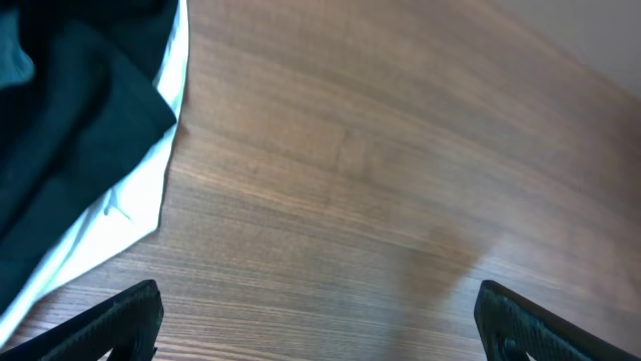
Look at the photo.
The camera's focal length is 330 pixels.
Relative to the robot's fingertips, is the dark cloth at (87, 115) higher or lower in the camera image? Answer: Higher
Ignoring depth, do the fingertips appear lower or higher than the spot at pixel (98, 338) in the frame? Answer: Higher
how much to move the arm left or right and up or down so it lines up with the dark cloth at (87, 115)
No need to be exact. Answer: 159 mm left, then 16 mm up
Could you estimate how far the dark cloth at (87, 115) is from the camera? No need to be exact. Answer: About 220 mm
